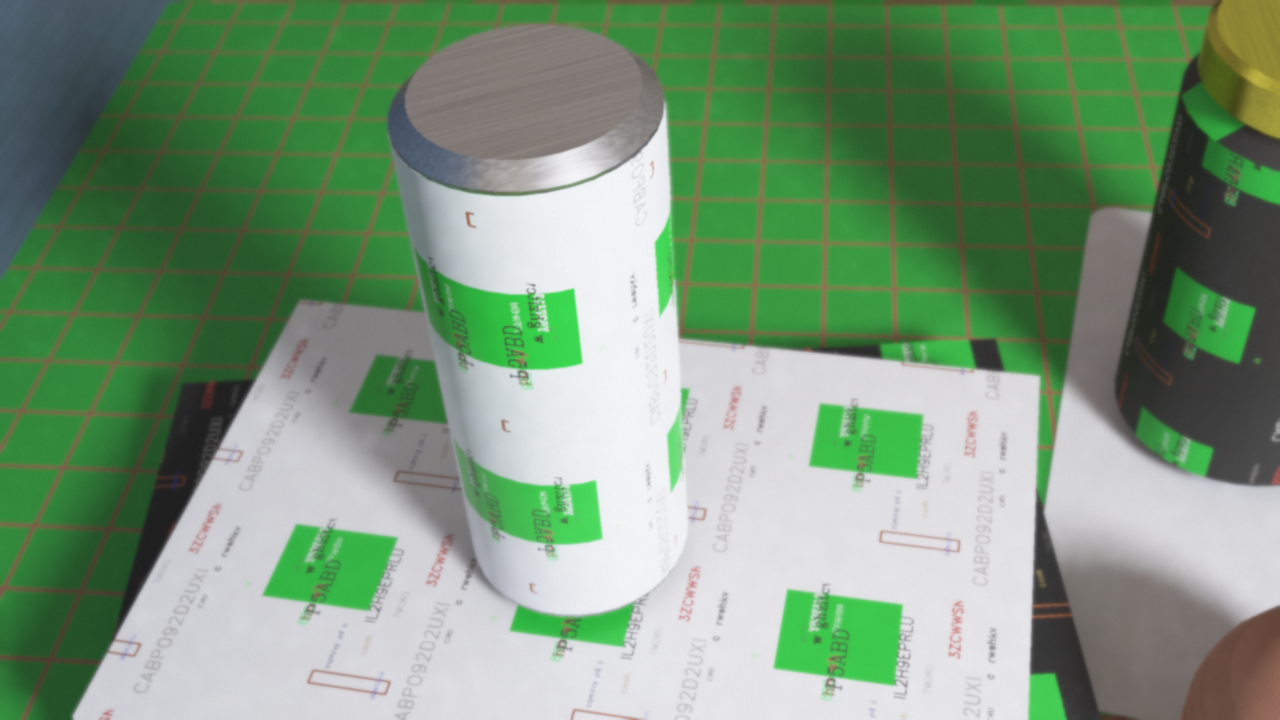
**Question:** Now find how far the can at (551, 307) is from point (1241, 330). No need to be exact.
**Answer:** My estimate is 20 centimetres.

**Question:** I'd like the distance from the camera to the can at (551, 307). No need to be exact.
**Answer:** It's roughly 29 centimetres from the lens.

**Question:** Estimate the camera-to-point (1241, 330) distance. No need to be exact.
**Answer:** The camera is 40 centimetres from point (1241, 330).

